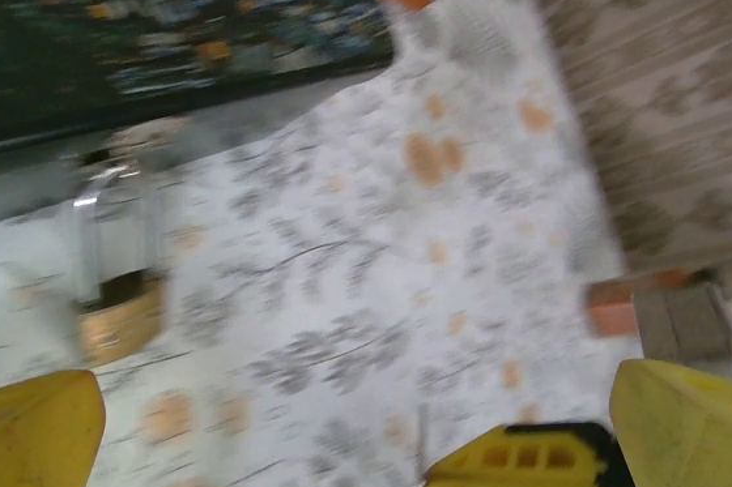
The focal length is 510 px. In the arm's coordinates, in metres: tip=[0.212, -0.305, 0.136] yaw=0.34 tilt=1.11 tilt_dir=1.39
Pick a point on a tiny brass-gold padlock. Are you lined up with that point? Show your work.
Tiny brass-gold padlock: at (120, 319)
Where the gripper would land if lowered straight down: (103, 416)
Gap right in the image ≈ -0.008 m (measured parallel to the ground, though from here the point appears right of the landing spot)
Gap up in the image ≈ 0.028 m
Image right, in the arm's axes = (cos(yaw), sin(yaw)) = (cos(0.34), sin(0.34)) = (0.943, 0.333)
Image up, in the arm's axes = (-sin(yaw), cos(yaw)) = (-0.333, 0.943)
Move = gap right × image right + gap up × image up = -0.008 × (0.943, 0.333) + 0.028 × (-0.333, 0.943) = (-0.017, 0.024) m
New position = tip + move = (0.212, -0.305) + (-0.017, 0.024) = (0.195, -0.281) m
Distance to move = √((-0.017)² + 0.024²) = 0.029 m
Lined up (within 0.02 m)? 0.029 ≥ 0.02, so no
